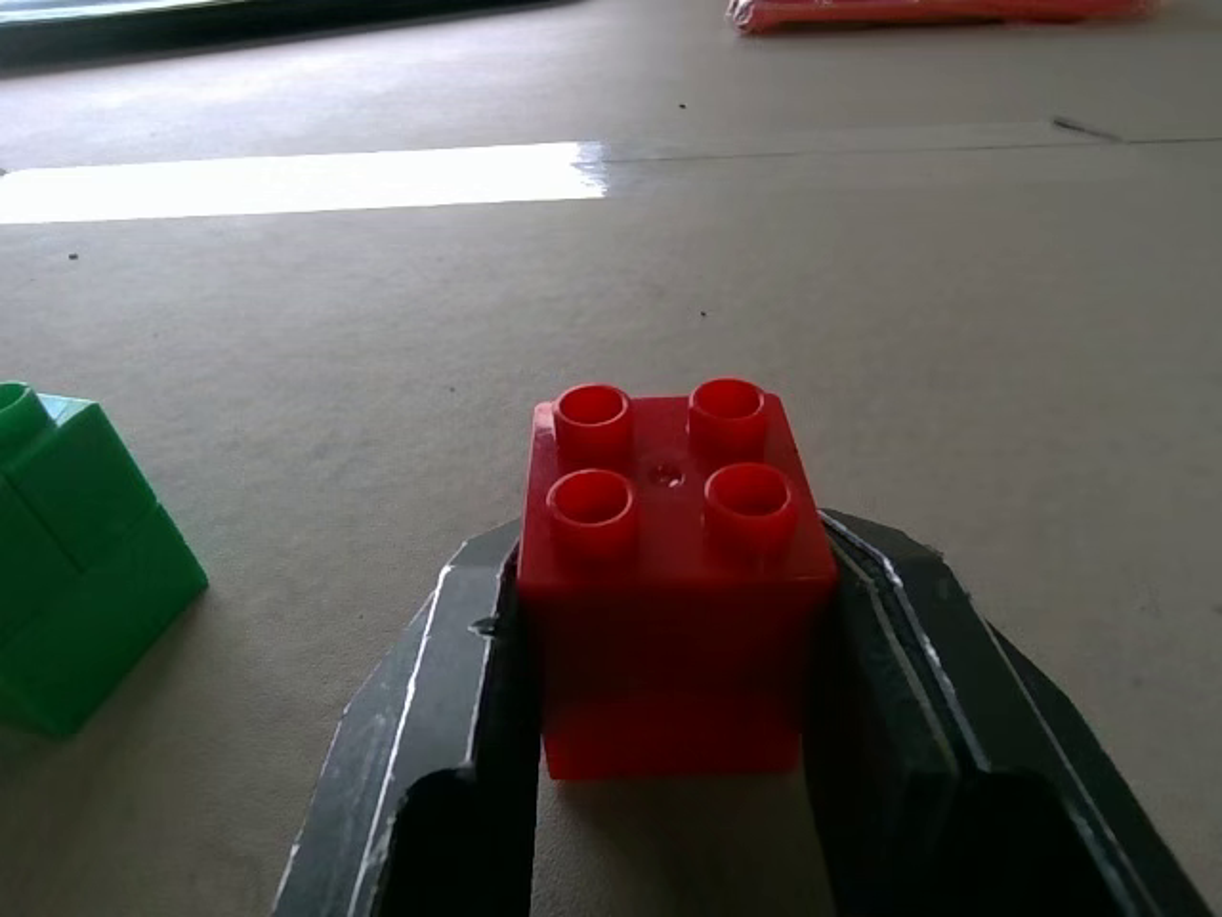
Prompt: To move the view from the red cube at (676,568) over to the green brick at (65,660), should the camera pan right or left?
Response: left

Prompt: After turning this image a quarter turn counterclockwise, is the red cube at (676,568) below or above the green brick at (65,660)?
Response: above

